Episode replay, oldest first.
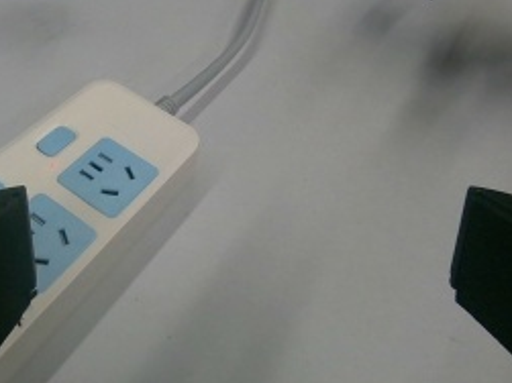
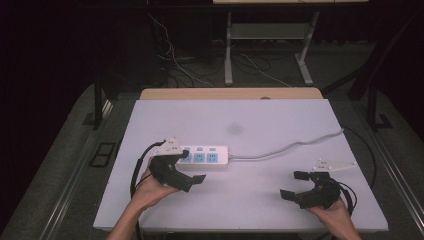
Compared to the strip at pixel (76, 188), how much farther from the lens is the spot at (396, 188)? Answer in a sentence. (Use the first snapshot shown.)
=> Relative to the camera, the spot at (396, 188) is deeper than the strip at pixel (76, 188) by 0.084 m.
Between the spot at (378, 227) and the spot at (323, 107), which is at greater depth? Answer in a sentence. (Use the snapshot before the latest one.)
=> Measured from the camera, the farther of the spot at (378, 227) and the spot at (323, 107) is the spot at (323, 107).
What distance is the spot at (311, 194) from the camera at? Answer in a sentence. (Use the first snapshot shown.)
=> The distance between the lens and the spot at (311, 194) is 0.255 m.
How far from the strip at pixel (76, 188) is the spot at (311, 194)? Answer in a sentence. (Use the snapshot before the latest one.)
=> Between the spot at (311, 194) and the strip at pixel (76, 188), the distance is 0.128 m.
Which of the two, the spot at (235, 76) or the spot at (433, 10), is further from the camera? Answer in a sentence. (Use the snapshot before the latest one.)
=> Of the spot at (235, 76) and the spot at (433, 10), the more remote from the camera is the spot at (433, 10).
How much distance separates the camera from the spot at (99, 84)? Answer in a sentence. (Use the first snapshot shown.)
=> The range from the camera to the spot at (99, 84) is 0.227 m.
